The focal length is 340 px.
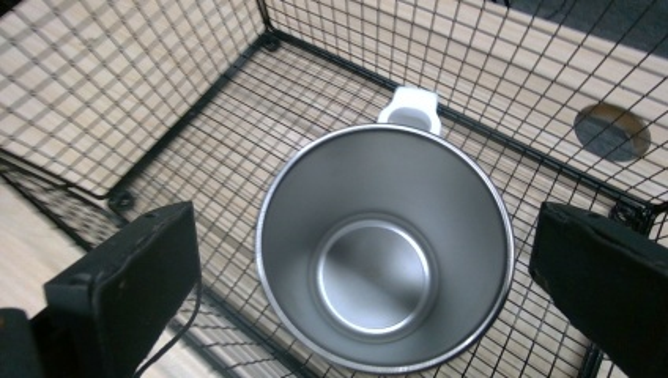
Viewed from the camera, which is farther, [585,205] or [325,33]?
[325,33]

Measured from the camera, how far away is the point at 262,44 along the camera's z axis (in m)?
0.308

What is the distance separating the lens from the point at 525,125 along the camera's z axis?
0.819 feet

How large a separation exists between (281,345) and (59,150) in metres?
0.245

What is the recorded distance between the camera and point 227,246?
0.234 metres

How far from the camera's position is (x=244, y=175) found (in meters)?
0.254

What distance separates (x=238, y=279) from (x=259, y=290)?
0.016m

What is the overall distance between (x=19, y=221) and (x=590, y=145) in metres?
0.423

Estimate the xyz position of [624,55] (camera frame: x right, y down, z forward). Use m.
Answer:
(0.235, -0.108, 0.273)

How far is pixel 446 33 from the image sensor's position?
0.291m

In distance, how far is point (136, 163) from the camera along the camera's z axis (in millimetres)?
262

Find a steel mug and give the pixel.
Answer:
[383,249]

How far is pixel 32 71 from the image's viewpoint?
32.1 centimetres

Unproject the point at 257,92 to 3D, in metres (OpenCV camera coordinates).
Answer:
(-0.063, -0.082, 0.287)

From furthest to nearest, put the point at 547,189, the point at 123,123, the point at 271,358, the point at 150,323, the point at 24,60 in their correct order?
the point at 24,60
the point at 123,123
the point at 547,189
the point at 271,358
the point at 150,323

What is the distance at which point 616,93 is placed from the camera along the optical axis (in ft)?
0.846

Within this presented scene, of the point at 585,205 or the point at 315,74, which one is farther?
the point at 315,74

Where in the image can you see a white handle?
(410, 109)

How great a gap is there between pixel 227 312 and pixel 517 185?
210 mm
